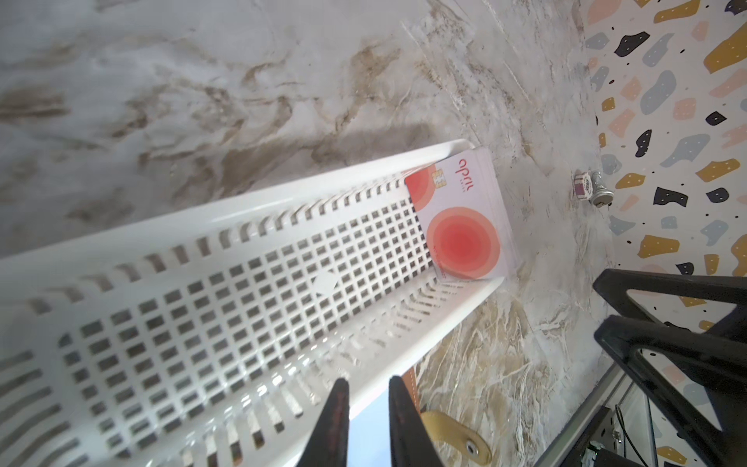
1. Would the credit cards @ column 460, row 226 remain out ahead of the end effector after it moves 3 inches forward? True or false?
true
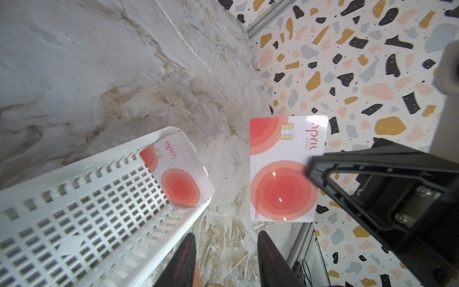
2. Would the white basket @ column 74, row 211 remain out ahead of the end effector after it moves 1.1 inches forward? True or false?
true
